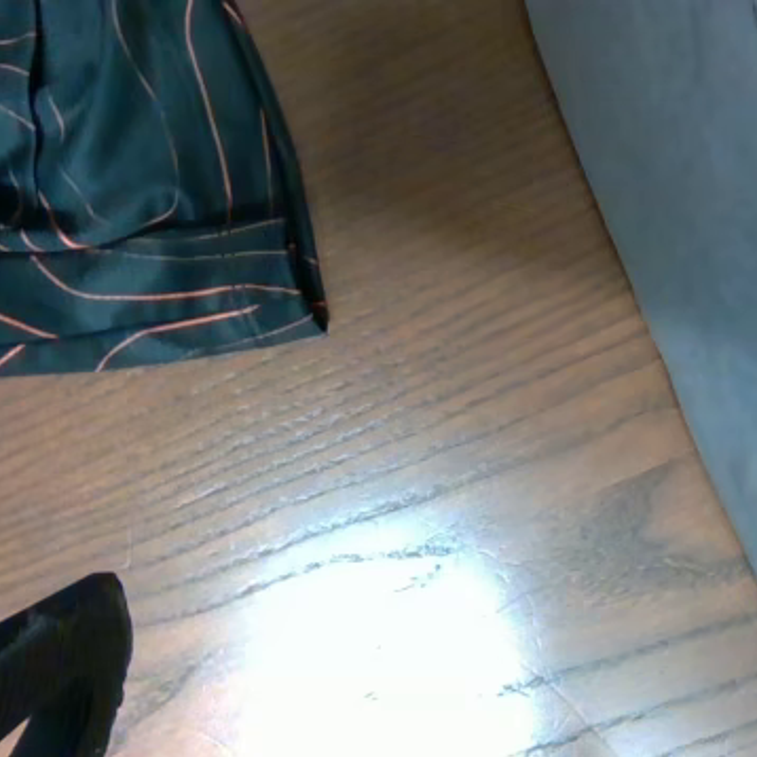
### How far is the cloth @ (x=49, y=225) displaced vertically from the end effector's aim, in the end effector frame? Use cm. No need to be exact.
3 cm up

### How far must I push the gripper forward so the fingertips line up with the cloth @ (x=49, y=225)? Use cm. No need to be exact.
13 cm

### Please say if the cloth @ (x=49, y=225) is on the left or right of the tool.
left

